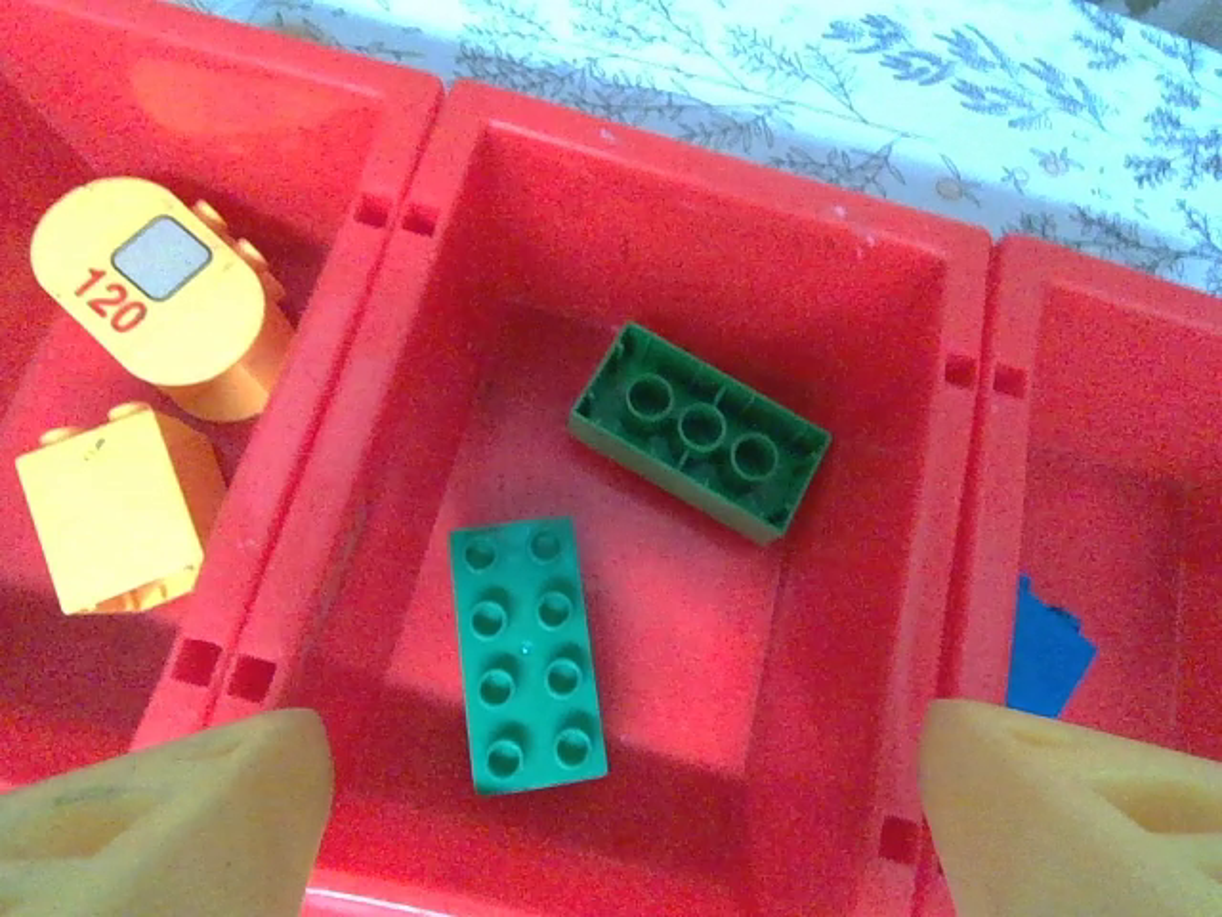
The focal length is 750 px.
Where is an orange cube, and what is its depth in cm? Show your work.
Position in the image: (115, 505)
Endpoints: (102, 424), (161, 602)
Span in pixels = √((161 − 102)² + (602 − 424)²) = 188 px
Physical span ≈ 4.6 cm
Depth = focal length × physical span ÷ span in pixels = 750 × 4.6 ÷ 188 = 18.4 cm
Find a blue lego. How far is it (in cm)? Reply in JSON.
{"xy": [1045, 646], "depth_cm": 18.1}
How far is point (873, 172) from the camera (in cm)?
25.2
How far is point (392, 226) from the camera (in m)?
0.14
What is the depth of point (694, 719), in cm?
20.0
